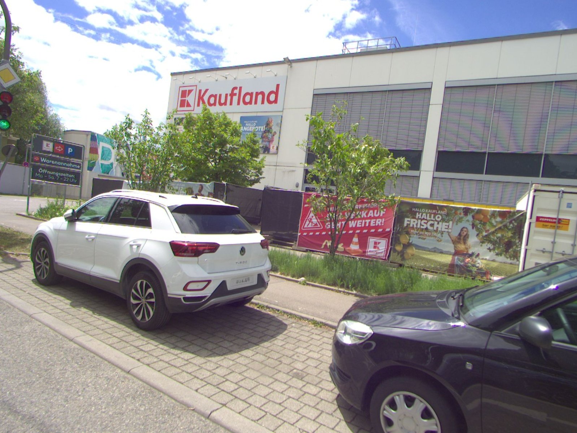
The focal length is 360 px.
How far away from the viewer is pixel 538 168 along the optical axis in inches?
680

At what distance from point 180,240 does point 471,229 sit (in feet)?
29.9

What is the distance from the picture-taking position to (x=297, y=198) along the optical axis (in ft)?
44.7

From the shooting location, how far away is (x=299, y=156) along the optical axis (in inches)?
929

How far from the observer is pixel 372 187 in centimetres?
837

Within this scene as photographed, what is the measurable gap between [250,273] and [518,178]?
17809 millimetres

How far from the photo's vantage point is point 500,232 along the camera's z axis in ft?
32.6

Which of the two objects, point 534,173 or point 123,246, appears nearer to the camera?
point 123,246

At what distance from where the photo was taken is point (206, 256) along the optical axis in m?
3.98

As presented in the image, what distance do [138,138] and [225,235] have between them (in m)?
10.1

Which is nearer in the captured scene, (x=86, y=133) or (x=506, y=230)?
(x=506, y=230)

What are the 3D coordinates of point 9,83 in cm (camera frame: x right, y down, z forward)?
(-621, -283, 802)

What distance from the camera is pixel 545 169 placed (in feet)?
56.2

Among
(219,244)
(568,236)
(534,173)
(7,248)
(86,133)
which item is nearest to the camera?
(219,244)

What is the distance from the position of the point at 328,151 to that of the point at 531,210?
6436mm

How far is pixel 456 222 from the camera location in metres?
10.6

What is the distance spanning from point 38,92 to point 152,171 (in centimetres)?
379

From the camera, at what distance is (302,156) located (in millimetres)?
23522

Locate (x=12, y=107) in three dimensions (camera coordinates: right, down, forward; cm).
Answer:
(-711, -270, 926)

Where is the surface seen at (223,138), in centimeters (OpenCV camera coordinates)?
(-344, -397, 1888)

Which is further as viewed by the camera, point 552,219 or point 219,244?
point 552,219

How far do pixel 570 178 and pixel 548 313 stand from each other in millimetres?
18847

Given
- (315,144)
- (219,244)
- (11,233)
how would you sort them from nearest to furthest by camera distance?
1. (219,244)
2. (315,144)
3. (11,233)
